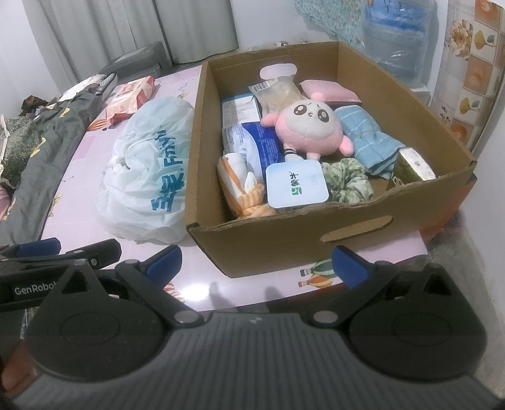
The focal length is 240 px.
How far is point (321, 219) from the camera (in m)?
0.175
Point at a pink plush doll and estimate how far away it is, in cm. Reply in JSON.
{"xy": [311, 125], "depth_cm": 29.8}
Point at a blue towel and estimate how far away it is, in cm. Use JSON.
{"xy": [369, 138], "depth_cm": 30.1}
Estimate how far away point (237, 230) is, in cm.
17.3
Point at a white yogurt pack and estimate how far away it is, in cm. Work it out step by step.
Position in the image: (295, 183)
Endpoints: (266, 186), (324, 178)
Apparent size = √((324 − 266)² + (186 − 178)²) = 59 px
Physical size ≈ 6.2 cm
Distance = focal length × physical size / apparent size = 240 × 6.2 / 59 = 25.2 cm
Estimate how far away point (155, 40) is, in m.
1.892
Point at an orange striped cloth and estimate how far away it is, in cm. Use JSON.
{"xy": [239, 186], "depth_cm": 26.3}
